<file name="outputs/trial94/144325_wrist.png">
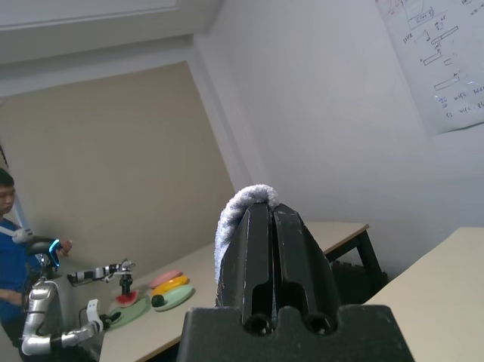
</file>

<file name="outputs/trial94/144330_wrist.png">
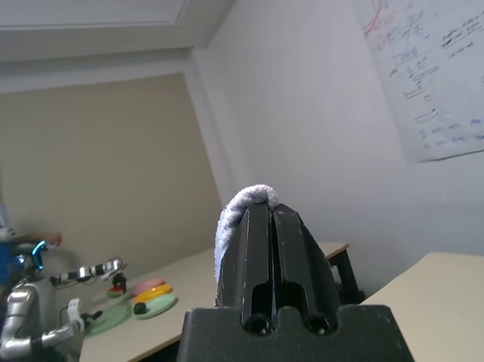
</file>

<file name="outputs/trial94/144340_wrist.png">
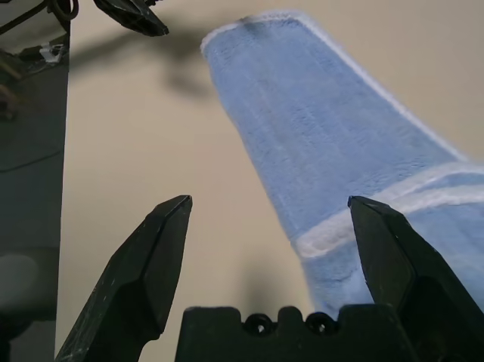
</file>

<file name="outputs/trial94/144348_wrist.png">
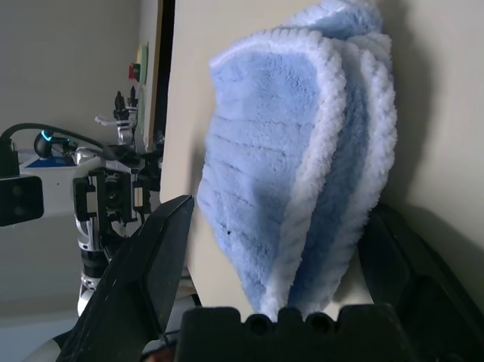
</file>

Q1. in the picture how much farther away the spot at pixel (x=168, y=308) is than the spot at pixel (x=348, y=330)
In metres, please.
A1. 0.03

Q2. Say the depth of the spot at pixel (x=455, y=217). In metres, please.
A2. 0.09

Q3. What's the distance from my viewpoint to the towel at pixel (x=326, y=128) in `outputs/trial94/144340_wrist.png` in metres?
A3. 0.19

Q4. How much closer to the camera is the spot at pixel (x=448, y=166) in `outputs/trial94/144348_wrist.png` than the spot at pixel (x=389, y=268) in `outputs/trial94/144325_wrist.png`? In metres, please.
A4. 1.57

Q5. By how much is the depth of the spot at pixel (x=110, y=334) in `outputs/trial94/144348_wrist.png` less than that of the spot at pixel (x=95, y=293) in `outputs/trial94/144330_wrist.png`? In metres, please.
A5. 1.66

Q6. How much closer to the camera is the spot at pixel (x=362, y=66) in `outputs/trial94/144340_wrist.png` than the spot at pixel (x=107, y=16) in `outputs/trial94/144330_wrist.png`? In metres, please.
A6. 1.57

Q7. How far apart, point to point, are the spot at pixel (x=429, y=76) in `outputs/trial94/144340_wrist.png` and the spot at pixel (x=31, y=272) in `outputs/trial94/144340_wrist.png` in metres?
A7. 0.43

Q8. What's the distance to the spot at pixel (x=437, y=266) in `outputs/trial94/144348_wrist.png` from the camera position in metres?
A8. 0.08

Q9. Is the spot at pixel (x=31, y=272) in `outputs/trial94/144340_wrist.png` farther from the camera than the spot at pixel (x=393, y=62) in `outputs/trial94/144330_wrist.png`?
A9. no

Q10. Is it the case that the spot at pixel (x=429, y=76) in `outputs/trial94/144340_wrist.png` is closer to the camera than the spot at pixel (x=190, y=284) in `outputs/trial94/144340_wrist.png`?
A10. no

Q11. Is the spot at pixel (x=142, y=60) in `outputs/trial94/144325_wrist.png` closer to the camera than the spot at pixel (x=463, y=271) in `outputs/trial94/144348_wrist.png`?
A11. no

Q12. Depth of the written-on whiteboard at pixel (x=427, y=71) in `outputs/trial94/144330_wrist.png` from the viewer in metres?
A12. 1.16

